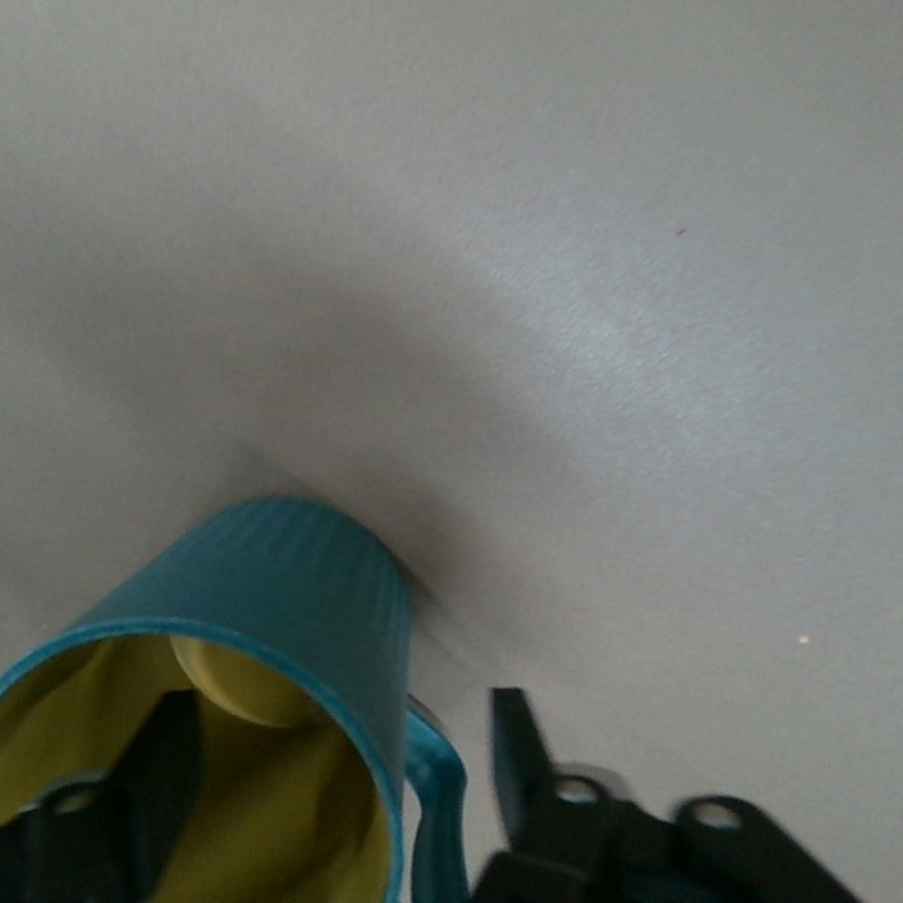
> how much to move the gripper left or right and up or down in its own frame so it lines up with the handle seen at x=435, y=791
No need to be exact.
Right 2 centimeters, down 4 centimeters
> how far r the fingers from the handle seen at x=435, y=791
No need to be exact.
About 6 centimeters
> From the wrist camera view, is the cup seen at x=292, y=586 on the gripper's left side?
Yes
